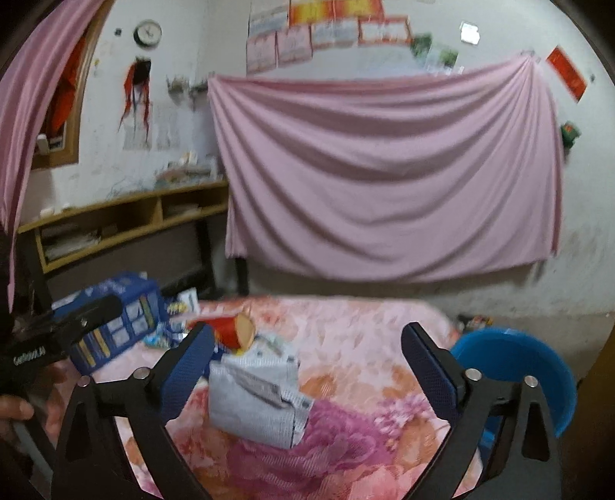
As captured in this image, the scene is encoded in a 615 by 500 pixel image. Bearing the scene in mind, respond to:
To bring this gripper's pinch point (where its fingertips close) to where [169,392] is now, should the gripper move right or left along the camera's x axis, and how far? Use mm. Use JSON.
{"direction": "left", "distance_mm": 46}

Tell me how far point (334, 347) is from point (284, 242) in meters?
0.860

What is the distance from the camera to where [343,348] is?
30.2 centimetres

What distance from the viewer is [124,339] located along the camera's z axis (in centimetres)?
25.2

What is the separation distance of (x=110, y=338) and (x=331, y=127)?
3.590 ft

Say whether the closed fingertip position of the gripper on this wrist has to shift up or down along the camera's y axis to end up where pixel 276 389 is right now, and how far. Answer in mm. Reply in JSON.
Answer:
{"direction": "down", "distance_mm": 60}

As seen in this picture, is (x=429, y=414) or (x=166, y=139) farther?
(x=166, y=139)

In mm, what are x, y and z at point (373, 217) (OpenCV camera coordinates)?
(309, -176, 1024)

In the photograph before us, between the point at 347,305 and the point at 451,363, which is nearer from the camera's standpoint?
the point at 451,363

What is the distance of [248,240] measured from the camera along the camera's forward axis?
1.225m

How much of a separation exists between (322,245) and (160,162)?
3.325ft

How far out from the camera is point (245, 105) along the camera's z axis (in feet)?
3.352

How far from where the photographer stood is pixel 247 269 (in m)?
1.426

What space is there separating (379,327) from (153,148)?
53.30 inches

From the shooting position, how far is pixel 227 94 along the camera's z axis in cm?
102.1

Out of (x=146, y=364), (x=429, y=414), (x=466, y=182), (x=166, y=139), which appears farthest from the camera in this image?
(x=166, y=139)

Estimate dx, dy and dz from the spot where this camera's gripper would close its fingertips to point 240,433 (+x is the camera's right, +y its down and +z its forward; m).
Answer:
(-0.054, 0.108, 0.018)

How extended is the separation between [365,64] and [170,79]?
1129 mm

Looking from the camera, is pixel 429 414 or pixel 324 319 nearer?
pixel 429 414

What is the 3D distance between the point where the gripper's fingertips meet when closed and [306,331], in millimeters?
226

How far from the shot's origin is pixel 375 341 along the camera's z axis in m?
0.302

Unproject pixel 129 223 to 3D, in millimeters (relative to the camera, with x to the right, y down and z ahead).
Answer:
(-788, -149, 843)

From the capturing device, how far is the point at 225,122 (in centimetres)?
105.5

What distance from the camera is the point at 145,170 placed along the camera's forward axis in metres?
0.987

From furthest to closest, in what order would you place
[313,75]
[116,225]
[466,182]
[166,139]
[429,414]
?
[166,139]
[313,75]
[466,182]
[116,225]
[429,414]

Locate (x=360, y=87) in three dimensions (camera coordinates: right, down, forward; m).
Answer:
(0.254, -0.767, 0.850)

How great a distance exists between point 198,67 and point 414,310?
1800 mm
